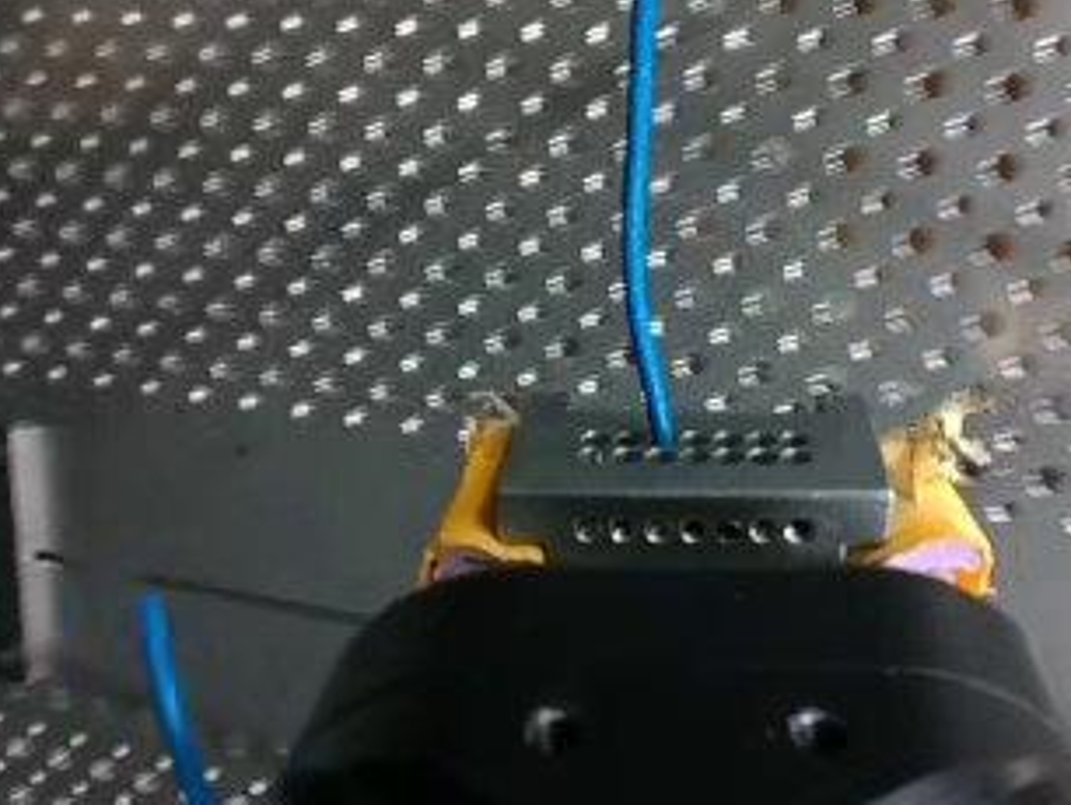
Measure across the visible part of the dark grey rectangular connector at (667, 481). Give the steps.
True span ~ 4.2 cm
Edge pixels: (502, 481), (887, 481)
Span in the image = 887 - 502 = 385 px
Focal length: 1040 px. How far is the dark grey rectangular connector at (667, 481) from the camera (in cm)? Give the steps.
Depth = focal length * true span / span in the image = 1040 * 4.2 / 385 = 11.3 cm
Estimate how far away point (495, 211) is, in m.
0.32
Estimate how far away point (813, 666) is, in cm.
7.8
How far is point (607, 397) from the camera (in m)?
0.31
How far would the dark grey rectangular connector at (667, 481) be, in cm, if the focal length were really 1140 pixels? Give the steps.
Depth = focal length * true span / span in the image = 1140 * 4.2 / 385 = 12.4 cm
